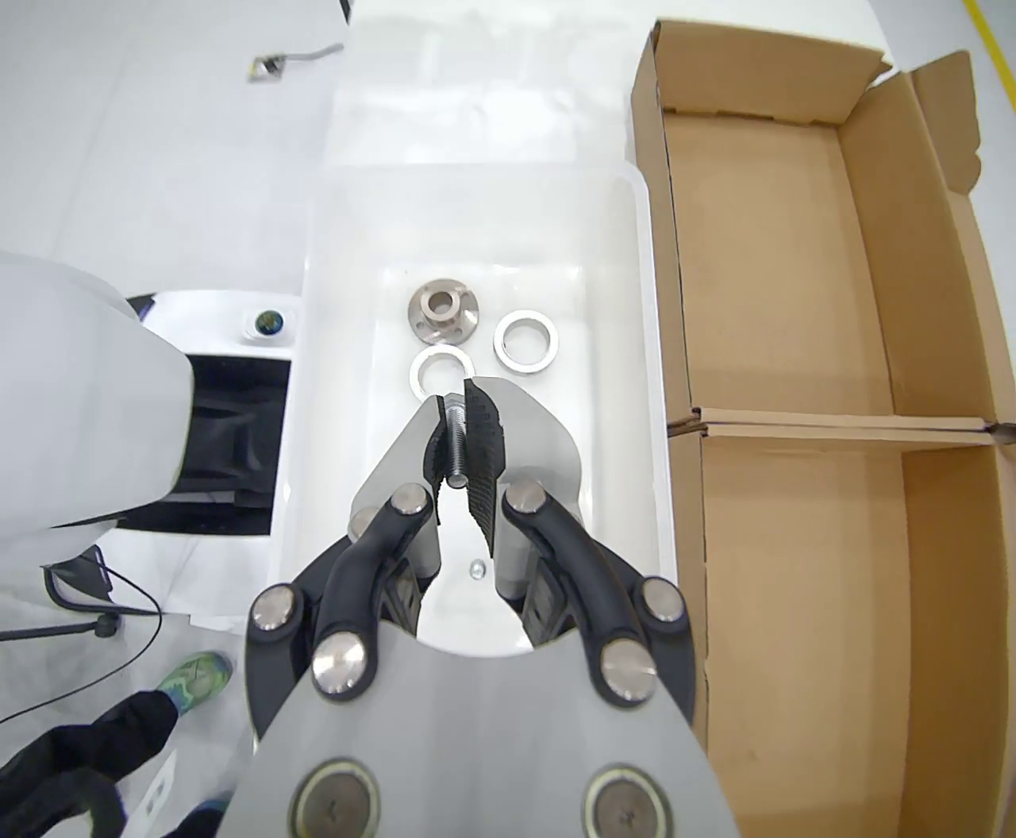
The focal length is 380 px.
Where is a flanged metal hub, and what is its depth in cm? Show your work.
Pixel: (443, 312)
Edge pixels: (407, 310), (478, 312)
Size in the image = sqrt((478 - 407)^2 + (312 - 310)^2) = 71 px
Physical size: about 5.5 cm
Depth = focal length * physical size / size in the image = 380 * 5.5 / 71 = 29.4 cm
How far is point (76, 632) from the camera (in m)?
0.87
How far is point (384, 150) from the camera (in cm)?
34.3
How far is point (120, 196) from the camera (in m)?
1.14
